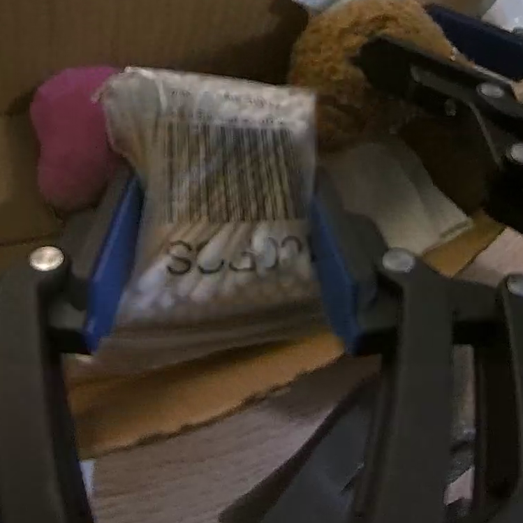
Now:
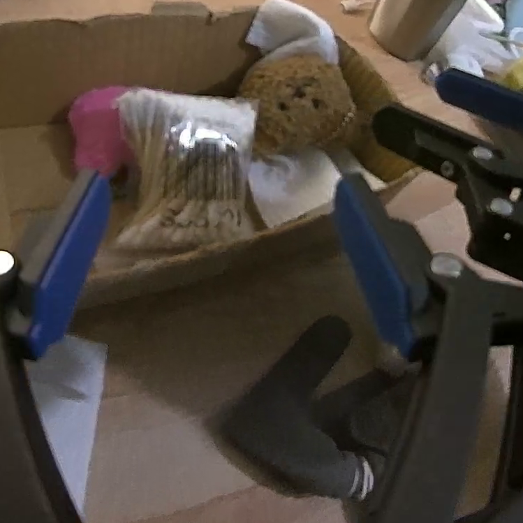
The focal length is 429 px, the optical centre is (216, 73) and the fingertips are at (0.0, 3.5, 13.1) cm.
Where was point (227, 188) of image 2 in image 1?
[283, 207]
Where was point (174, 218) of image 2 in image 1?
[193, 260]
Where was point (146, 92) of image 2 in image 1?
[143, 73]
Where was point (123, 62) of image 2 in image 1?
[109, 33]
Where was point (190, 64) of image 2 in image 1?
[205, 37]
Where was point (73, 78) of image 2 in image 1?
[38, 56]
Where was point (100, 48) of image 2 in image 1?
[76, 12]
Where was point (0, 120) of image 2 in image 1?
out of view
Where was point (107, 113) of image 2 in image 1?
[85, 106]
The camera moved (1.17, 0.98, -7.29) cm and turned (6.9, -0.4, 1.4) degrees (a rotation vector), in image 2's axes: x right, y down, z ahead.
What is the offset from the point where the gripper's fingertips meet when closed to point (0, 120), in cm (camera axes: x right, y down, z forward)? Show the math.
Match in image 1: out of view, so can't triangulate
Estimated depth ~ 21.3 cm
Right of the camera ~ -11.8 cm
Down from the camera ~ 2.6 cm
Offset = (right, down, depth) - fingertips = (-11.8, 2.6, 21.3) - (0.0, 3.5, 13.1) = (-11.8, -0.9, 8.2) cm
Between the fingers? no
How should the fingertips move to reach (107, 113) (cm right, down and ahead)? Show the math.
Match in image 1: (85, 106)
Lens distortion: small
With the camera's turn undone = (85, 106) rotated by (-6.9, 0.4, -1.4) degrees = (88, 162)
Disparity in y = 162 - 113 = 49 px
Pixels from centre = 162 - 73 = 89 px
Depth = (focal length * move down - pixels from centre * move ahead) / disparity = (429 * 0.98 - 89 * (-7.29)) / 49 = (420.42 - (-648.81)) / 49 = 1069.23 / 49 = 21.8 cm
Right of the camera ~ -5.7 cm
Down from the camera ~ 2.1 cm
Offset = (right, down, depth) - fingertips = (-5.7, 2.1, 21.8) - (0.0, 3.5, 13.1) = (-5.7, -1.4, 8.7) cm
Between the fingers? no
